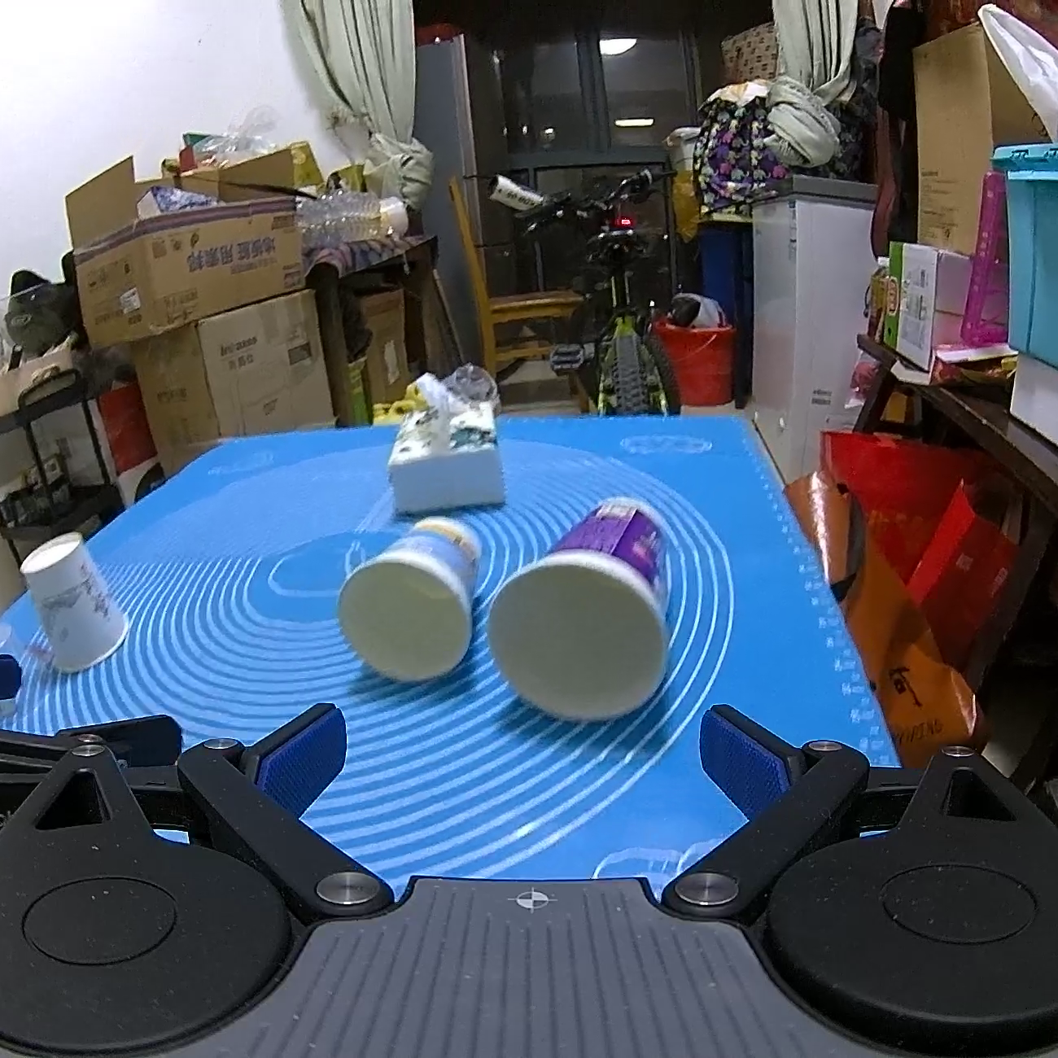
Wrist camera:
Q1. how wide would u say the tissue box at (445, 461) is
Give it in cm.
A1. 8.8

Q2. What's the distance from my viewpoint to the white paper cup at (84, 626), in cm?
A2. 33.4

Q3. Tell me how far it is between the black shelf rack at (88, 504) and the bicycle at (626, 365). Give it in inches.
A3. 44.4

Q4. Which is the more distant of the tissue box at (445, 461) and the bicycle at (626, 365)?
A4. bicycle

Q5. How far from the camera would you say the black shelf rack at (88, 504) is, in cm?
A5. 106.5

